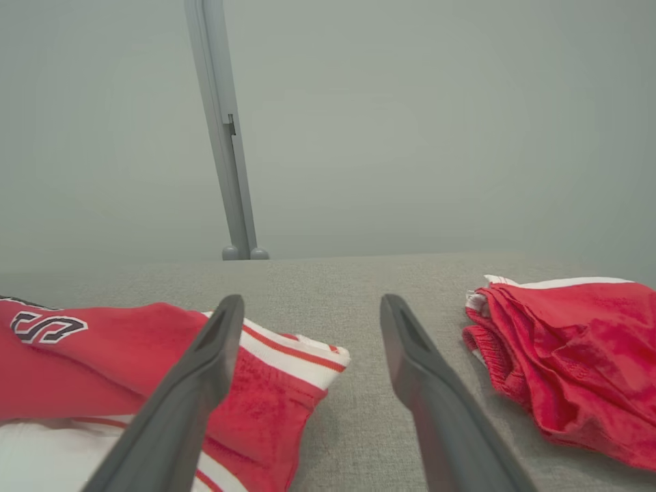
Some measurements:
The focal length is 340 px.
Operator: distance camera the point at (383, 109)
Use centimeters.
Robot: 59.8 centimeters
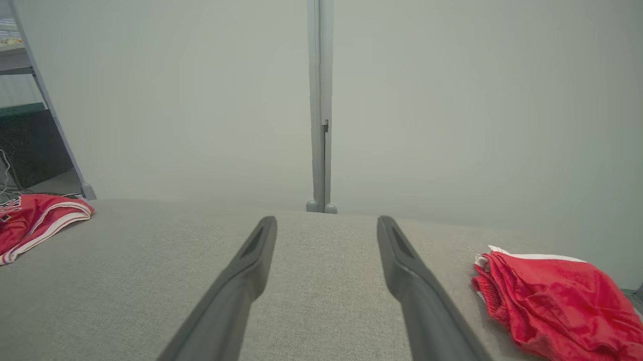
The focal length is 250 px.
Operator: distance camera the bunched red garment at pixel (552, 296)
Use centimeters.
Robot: 22.3 centimeters
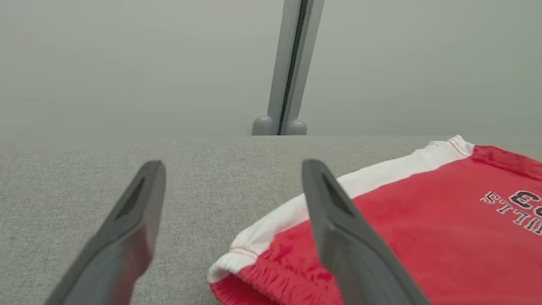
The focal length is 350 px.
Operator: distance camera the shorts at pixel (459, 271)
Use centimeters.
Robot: 20.6 centimeters
